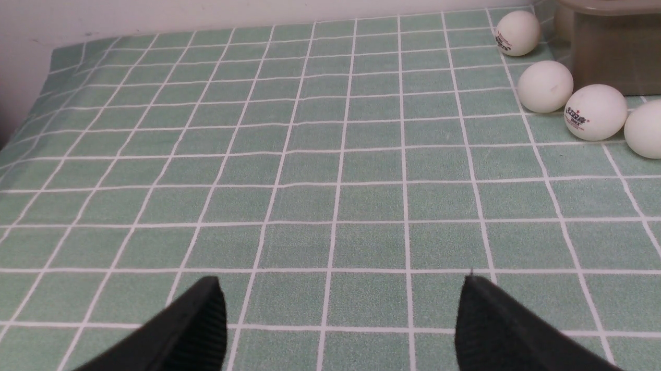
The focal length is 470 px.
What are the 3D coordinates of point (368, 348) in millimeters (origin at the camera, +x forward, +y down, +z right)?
(253, 88, 20)

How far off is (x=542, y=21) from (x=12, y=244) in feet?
1.705

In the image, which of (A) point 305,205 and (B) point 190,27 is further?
(B) point 190,27

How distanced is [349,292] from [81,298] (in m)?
0.172

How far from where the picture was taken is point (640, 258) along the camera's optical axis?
0.905 feet

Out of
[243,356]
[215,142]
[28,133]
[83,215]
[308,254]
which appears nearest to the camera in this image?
[243,356]

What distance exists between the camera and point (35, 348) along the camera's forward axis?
10.97 inches

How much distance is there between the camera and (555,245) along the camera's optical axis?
0.289m

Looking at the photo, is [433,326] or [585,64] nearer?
[433,326]

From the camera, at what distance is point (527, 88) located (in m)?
0.372

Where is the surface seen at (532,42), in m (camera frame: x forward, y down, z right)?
(0.438, -0.132, 0.187)

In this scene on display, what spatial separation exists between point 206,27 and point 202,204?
0.336m

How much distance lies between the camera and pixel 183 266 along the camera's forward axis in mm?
313

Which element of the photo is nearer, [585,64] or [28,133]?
[585,64]

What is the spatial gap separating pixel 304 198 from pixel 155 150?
0.162 m

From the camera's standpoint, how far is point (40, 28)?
62.9 centimetres

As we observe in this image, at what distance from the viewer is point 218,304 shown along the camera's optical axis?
4.37 inches

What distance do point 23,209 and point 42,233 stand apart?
4.4cm

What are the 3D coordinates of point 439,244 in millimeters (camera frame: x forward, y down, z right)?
(299, 38, 69)

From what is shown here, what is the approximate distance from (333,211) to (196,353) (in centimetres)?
23.8

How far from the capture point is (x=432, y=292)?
0.902 ft

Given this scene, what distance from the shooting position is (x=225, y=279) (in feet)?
0.984

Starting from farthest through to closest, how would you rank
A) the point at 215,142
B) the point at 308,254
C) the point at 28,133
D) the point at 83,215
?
the point at 28,133
the point at 215,142
the point at 83,215
the point at 308,254
